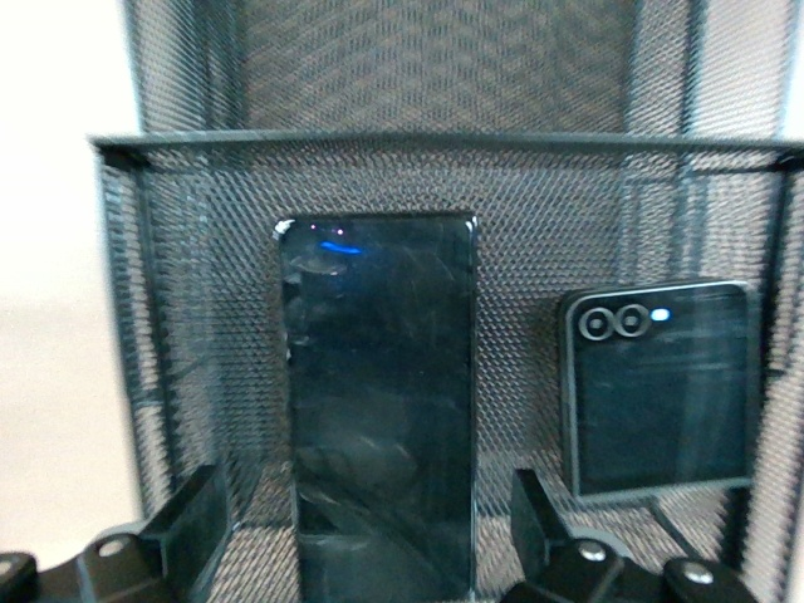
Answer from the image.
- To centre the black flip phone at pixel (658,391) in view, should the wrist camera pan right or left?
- Right.
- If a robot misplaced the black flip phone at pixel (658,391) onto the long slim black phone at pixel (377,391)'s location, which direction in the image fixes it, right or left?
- Right.
